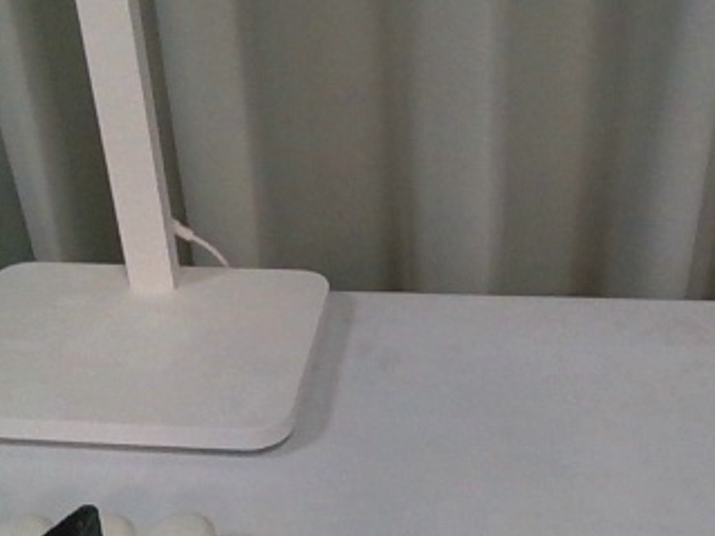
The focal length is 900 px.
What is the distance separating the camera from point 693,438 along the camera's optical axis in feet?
1.373

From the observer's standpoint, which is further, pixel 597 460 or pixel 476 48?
pixel 476 48

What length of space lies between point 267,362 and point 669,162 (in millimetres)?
275

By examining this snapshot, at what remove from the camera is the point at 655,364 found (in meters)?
0.478

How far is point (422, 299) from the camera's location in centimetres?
55.4

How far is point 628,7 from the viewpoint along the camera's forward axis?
532mm

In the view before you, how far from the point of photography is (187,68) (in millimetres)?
547

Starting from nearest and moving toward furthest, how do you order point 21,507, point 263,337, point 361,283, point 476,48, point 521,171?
point 21,507 → point 263,337 → point 476,48 → point 521,171 → point 361,283

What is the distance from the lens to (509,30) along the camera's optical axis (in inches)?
21.08

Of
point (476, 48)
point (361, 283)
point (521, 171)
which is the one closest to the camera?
point (476, 48)

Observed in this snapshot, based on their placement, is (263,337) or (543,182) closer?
(263,337)

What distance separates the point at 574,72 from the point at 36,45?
33.4 cm

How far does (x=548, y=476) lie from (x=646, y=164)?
0.246 metres

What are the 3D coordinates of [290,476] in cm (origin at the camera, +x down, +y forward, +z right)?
(9.6, 40.5, -3.1)

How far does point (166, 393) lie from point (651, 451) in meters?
0.235

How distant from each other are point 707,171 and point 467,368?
0.205 m

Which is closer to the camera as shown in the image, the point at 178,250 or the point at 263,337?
the point at 263,337

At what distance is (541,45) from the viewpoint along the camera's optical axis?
54.3cm

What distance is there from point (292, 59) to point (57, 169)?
0.175 meters

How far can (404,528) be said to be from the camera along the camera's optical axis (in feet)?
1.223

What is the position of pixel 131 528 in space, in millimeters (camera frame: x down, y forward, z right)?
(102, 346, -89)

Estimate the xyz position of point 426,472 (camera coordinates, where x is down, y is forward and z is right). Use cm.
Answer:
(9.4, 40.4, 3.2)

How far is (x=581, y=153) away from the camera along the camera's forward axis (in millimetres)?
578
